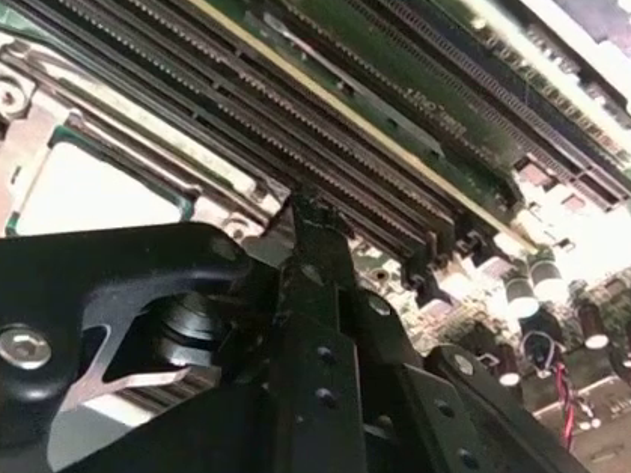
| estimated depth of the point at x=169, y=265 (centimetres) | 10 |
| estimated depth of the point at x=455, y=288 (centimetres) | 16 |
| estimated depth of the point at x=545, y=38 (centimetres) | 7 |
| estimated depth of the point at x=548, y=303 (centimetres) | 18 |
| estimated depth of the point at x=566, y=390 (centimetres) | 18 |
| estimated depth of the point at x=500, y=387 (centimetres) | 11 |
